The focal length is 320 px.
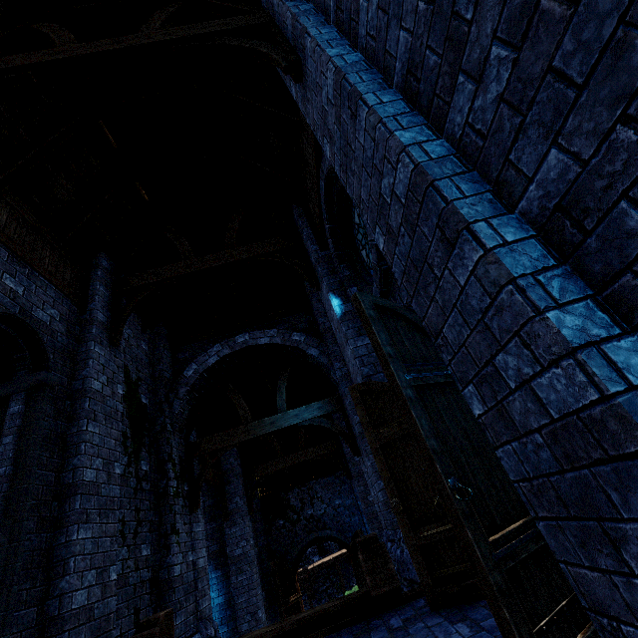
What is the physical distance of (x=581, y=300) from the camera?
1325mm

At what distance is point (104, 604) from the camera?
4410mm

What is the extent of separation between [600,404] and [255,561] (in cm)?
1433

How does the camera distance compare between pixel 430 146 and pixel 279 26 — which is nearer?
pixel 430 146

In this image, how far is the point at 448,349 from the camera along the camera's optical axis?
211 cm

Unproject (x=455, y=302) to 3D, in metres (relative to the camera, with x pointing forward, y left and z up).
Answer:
(1.87, -0.80, 0.10)

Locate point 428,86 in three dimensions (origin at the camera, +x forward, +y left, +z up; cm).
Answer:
(201, -69, 147)

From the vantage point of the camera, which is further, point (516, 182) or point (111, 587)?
point (111, 587)

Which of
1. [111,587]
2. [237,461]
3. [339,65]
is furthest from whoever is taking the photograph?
[237,461]

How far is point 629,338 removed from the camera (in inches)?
48.2

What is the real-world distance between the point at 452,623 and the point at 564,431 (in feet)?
9.67

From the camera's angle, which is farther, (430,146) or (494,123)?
(430,146)

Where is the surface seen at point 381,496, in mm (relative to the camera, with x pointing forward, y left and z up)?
(6895, -1347, -3846)

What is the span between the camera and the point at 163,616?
418 cm

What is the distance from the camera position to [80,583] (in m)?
4.12

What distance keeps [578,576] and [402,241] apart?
2.05 meters

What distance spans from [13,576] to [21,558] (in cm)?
16

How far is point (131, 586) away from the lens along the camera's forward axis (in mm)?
5457

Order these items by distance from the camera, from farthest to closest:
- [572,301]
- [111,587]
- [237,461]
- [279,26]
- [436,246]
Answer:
[237,461]
[111,587]
[279,26]
[436,246]
[572,301]

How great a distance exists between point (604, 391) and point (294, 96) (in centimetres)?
475

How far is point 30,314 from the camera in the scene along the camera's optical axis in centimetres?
496

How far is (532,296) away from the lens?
1349 millimetres

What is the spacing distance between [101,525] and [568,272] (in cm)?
642
